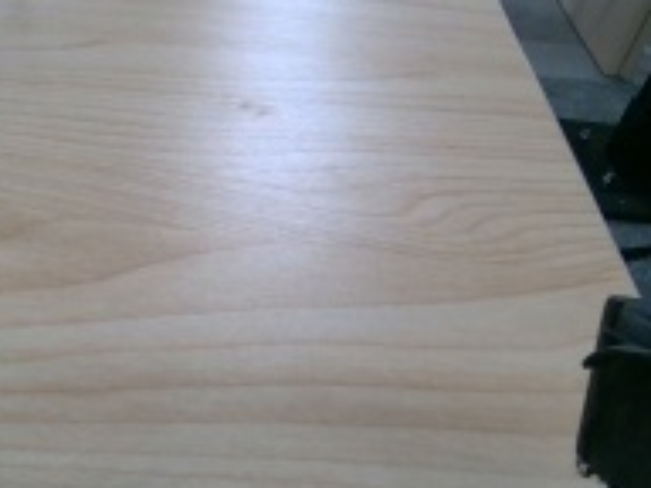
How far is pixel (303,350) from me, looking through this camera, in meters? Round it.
Depth: 0.17 meters.
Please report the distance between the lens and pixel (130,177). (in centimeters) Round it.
Roughly 21 centimeters from the viewpoint.
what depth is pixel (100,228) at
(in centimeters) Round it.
Maybe 19 centimeters.
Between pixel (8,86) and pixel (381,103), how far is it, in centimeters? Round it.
Just about 13 centimeters.
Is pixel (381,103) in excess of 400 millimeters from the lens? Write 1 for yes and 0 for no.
0
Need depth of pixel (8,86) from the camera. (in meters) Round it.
Around 0.23 meters.
